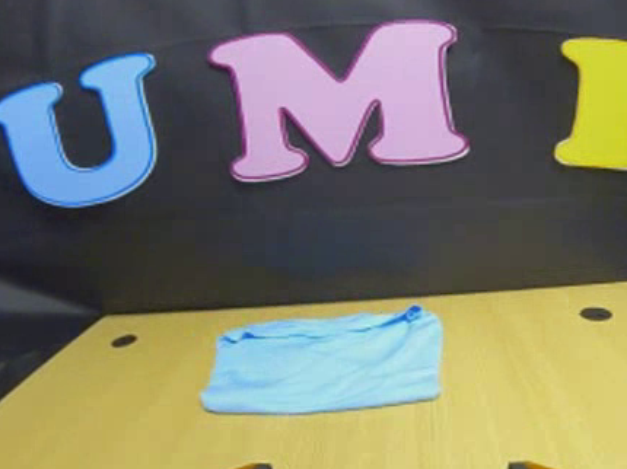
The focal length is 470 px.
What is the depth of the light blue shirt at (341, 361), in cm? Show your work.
Real span ≈ 36.3 cm
Edges: (210, 377), (441, 350)
Apparent span = √((441 - 210)² + (377 - 350)²) = 233 px
Distance = focal length × real span / apparent span = 470 × 36.3 / 233 = 73.2 cm
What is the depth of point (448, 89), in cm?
61.3
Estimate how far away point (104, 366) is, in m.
0.721
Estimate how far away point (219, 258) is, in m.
0.779
